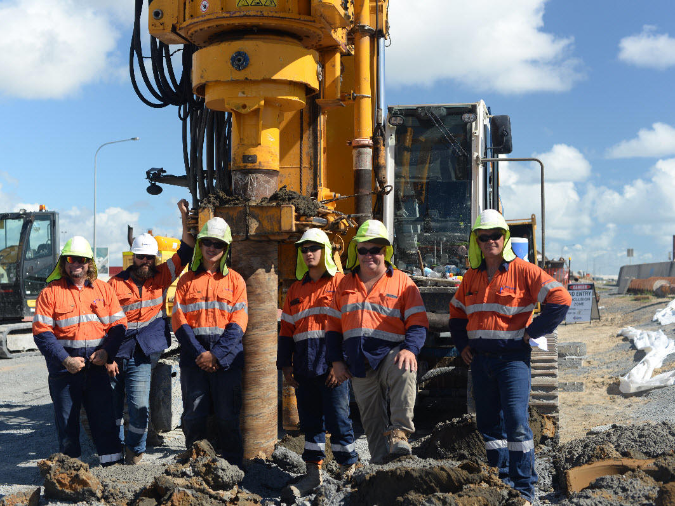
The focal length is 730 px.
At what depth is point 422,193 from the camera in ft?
27.4

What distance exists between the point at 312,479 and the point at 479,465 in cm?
121

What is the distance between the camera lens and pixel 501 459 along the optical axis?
16.8 feet

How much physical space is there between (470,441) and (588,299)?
16118 millimetres

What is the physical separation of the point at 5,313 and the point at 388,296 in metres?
13.6

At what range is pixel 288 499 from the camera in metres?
5.10

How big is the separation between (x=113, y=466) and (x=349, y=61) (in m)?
4.48

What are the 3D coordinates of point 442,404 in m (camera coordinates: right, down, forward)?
(1.06, 1.53, 7.38)

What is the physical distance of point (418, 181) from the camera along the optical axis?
8.39 m

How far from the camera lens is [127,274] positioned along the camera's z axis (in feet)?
21.1

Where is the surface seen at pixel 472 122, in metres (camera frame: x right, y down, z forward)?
(1.52, -1.47, 8.25)

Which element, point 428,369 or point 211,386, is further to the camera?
point 428,369

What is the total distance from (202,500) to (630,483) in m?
2.70

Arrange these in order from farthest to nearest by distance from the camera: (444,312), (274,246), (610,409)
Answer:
(610,409) → (444,312) → (274,246)

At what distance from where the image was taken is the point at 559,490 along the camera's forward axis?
525 cm

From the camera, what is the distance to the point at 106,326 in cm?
590

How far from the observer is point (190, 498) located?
15.2 ft

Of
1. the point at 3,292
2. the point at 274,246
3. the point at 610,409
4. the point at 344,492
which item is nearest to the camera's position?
the point at 344,492

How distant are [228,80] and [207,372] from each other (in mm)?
2261

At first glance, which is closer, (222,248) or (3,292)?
(222,248)

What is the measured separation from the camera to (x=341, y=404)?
5.33 meters

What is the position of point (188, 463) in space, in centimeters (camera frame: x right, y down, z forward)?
(-105, 148, 513)

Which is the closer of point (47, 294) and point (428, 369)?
point (47, 294)
